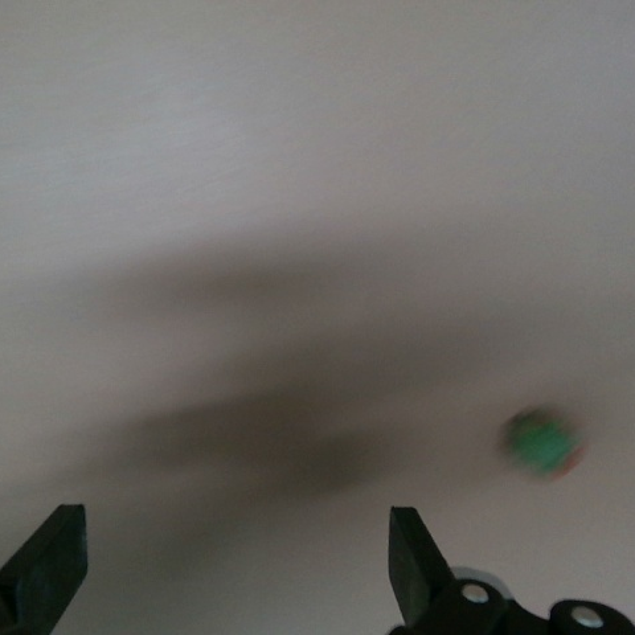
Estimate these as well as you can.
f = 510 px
Prompt: Fingertips to the berry located at (541, 442): how far?
(A) 36.6 cm
(B) 53.8 cm
(C) 24.9 cm
(D) 16.9 cm
Response: (D) 16.9 cm

